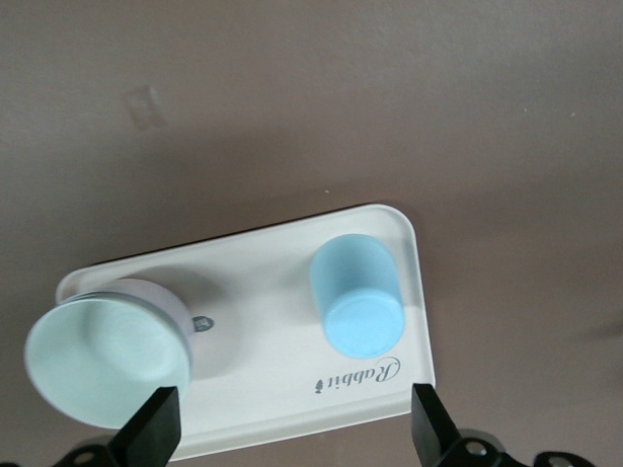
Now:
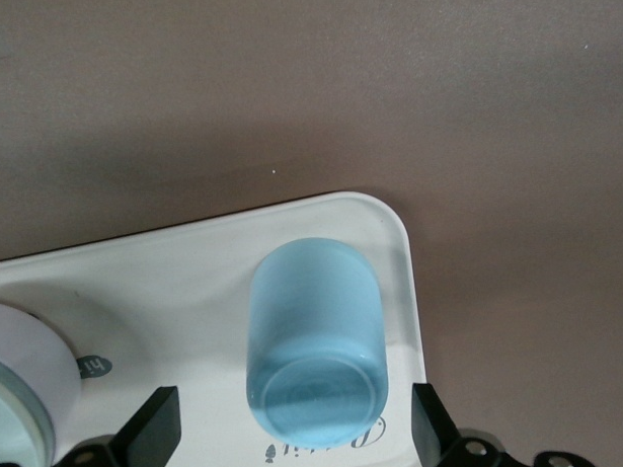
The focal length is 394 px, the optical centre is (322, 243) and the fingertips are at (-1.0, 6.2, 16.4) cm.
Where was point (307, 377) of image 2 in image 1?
[359, 312]
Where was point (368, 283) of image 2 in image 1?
[389, 262]
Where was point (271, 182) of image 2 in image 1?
[324, 199]
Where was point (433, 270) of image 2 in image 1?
[431, 254]
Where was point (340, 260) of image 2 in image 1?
[371, 247]
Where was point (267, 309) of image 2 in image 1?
[328, 278]
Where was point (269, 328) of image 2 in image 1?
[331, 288]
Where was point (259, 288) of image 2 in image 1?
[320, 266]
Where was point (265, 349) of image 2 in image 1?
[330, 300]
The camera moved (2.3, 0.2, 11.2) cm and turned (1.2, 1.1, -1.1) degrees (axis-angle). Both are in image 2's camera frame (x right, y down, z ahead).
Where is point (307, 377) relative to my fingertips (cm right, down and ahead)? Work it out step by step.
In image 1: (359, 312)
Lens distortion: small
Without the rotation = (359, 312) rotated by (-1.2, -1.1, 1.1) degrees = (350, 321)
Disparity in y = 321 - 377 = -56 px
Pixels from centre = 321 - 243 = 78 px
Depth = (focal length * move down - pixels from centre * move ahead) / disparity = (394 * 0.2 - 78 * 11.2) / (-56) = (78.8 - 873.6) / (-56) = -794.8 / (-56) = 14.2 cm
Right of the camera = (x - centre x) * depth / focal length = (307 - 322) * 14.2 / 394 = -0.5 cm
Down from the camera = (y - centre y) * depth / focal length = (377 - 243) * 14.2 / 394 = 4.8 cm
From the fingertips = (right, down, depth) - fingertips = (-0.5, 4.8, 14.2) - (-1.0, 6.2, 16.4) = (0.5, -1.4, -2.2) cm
Is that point where the fingertips would close? maybe
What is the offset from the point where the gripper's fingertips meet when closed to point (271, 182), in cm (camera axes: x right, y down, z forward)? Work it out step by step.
In image 1: (324, 199)
Lens distortion: small
Without the rotation = (324, 199) rotated by (-1.2, -1.1, 1.1) degrees = (317, 207)
Disparity in x = 317 - 271 = 46 px
Pixels from centre = 317 - 322 = -5 px
Depth = (focal length * move right - pixels from centre * move ahead) / disparity = (394 * 2.3 - (-5) * 11.2) / 46 = (906.2 - (-56)) / 46 = 962.2 / 46 = 20.9 cm
Right of the camera = (x - centre x) * depth / focal length = (271 - 322) * 20.9 / 394 = -2.7 cm
Down from the camera = (y - centre y) * depth / focal length = (182 - 243) * 20.9 / 394 = -3.2 cm
From the fingertips = (right, down, depth) - fingertips = (-2.7, -3.2, 20.9) - (-1.0, 6.2, 16.4) = (-1.7, -9.4, 4.5) cm
Is that point where the fingertips would close? no
